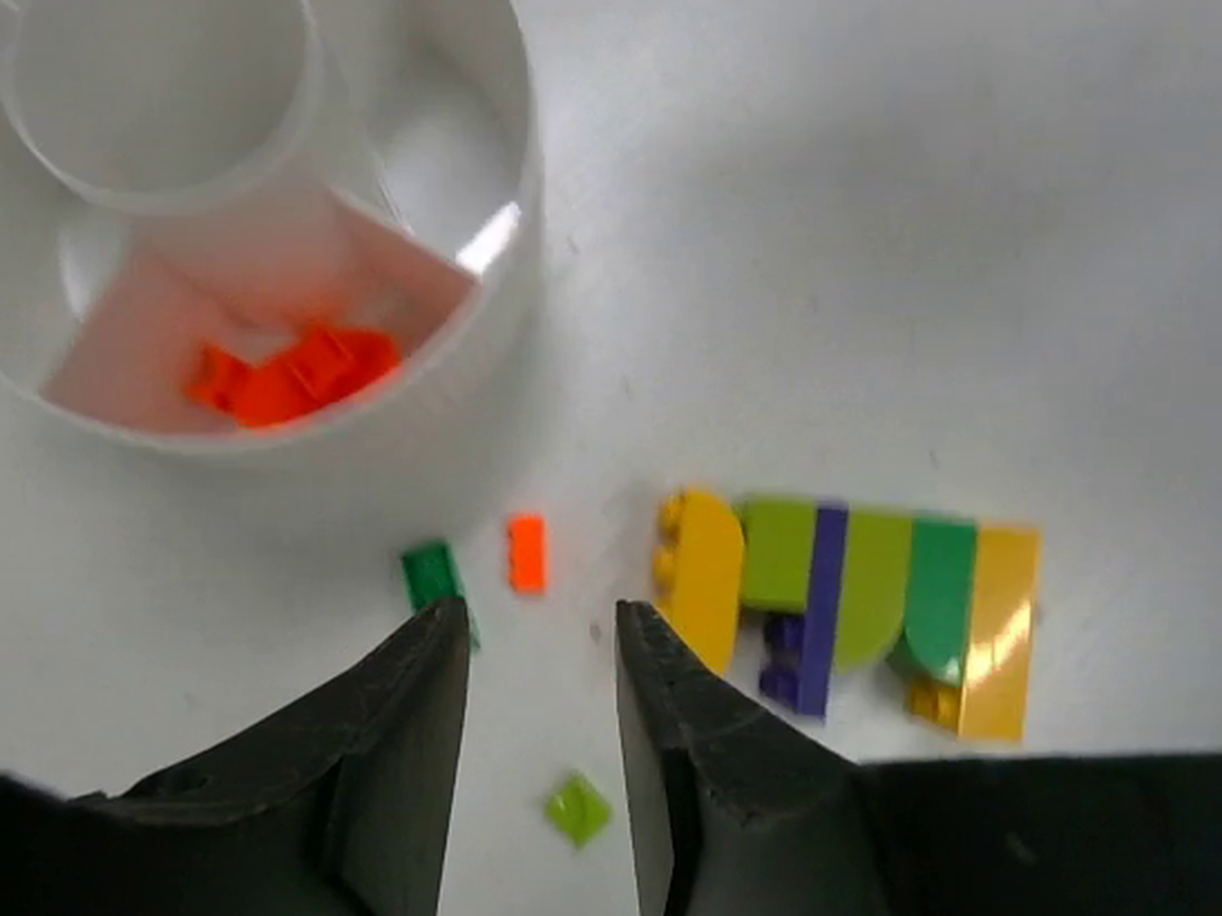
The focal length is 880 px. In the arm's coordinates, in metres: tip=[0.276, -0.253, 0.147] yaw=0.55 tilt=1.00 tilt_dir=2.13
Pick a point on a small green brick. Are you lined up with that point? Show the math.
Small green brick: pixel (579, 812)
Going straight down, the gripper lands at: (554, 615)
Gap right in the image ~ 0.007 m
Gap up in the image ~ -0.061 m
Image right, in the arm's axes = (cos(yaw), sin(yaw)) = (cos(0.55), sin(0.55)) = (0.853, 0.523)
Image up, in the arm's axes = (-sin(yaw), cos(yaw)) = (-0.523, 0.853)
Move = gap right * image right + gap up * image up = 0.007 * (0.853, 0.523) + (-0.061) * (-0.523, 0.853) = (0.038, -0.048) m
New position = tip + move = (0.276, -0.253) + (0.038, -0.048) = (0.314, -0.301) m
Distance to move = sqrt(0.038**2 + (-0.048)**2) = 0.061 m
Lined up (within 0.02 m)? 0.061 >= 0.02, so no
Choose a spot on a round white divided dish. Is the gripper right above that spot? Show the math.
Round white divided dish: pixel (30, 269)
Going straight down, the gripper lands at: (554, 615)
Gap right in the image ~ -0.141 m
Gap up in the image ~ 0.093 m
Image right, in the arm's axes = (cos(yaw), sin(yaw)) = (cos(0.55), sin(0.55)) = (0.853, 0.523)
Image up, in the arm's axes = (-sin(yaw), cos(yaw)) = (-0.523, 0.853)
Move = gap right * image right + gap up * image up = -0.141 * (0.853, 0.523) + 0.093 * (-0.523, 0.853) = (-0.169, 0.006) m
New position = tip + move = (0.276, -0.253) + (-0.169, 0.006) = (0.107, -0.247) m
Distance to move = sqrt((-0.169)**2 + 0.006**2) = 0.169 m
Lined up (within 0.02 m)? 0.169 >= 0.02, so no
